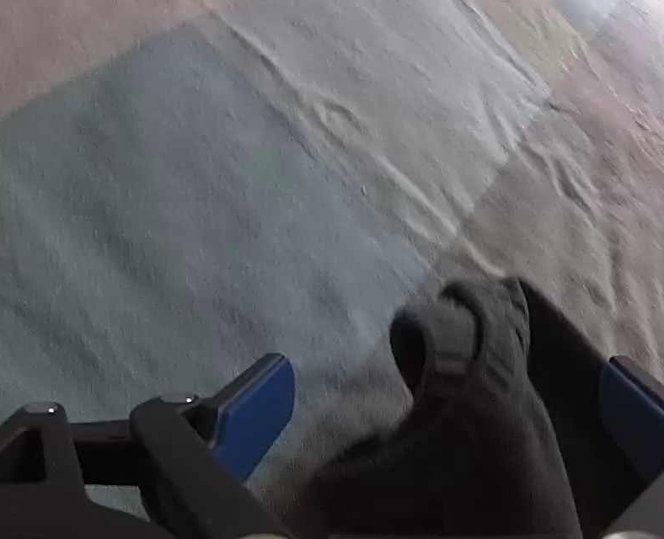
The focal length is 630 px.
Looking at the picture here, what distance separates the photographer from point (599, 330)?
33.1cm

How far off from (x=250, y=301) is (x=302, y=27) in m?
0.173

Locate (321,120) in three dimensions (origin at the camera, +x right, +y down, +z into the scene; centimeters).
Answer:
(-0.6, -7.4, 30.8)

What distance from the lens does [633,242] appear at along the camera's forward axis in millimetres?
396

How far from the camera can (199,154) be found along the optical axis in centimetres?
26.5

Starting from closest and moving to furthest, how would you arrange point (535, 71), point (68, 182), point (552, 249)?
point (68, 182), point (552, 249), point (535, 71)

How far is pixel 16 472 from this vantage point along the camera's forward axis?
0.295 ft

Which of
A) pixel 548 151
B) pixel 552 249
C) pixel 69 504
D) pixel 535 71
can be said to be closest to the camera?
pixel 69 504

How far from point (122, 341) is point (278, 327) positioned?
6.2 centimetres

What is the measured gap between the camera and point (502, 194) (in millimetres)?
349

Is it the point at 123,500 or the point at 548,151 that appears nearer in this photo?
the point at 123,500

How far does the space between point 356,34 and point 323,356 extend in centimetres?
20.4

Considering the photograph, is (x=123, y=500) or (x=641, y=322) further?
(x=641, y=322)

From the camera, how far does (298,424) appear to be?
230 mm

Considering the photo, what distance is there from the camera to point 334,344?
0.254 m

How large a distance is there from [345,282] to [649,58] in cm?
52.0

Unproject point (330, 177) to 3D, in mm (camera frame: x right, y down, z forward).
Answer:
(-1, -43, 294)

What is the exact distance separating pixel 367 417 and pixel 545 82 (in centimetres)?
32.4

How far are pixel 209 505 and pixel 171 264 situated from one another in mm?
169

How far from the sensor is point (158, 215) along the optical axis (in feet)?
0.796

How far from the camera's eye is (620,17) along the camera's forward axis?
0.614 meters

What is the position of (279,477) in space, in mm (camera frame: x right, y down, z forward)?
(-20, 71, 206)

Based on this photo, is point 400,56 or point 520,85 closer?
point 400,56
